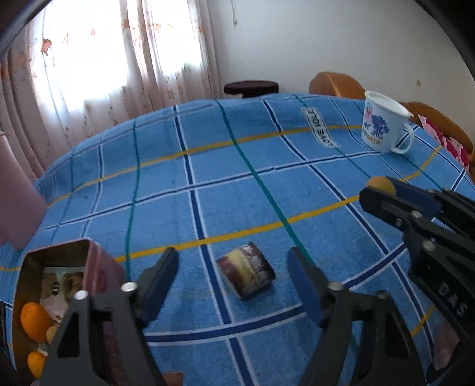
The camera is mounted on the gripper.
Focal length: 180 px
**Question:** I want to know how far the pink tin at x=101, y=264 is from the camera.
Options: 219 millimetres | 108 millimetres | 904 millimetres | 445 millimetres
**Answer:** 108 millimetres

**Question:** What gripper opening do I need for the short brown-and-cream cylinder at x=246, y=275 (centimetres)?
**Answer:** 2.8 centimetres

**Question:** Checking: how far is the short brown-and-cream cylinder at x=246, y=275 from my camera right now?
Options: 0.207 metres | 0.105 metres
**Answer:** 0.105 metres

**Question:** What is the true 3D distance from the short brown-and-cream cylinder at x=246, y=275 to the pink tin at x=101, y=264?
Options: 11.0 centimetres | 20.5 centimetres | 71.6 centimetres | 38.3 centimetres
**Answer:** 11.0 centimetres

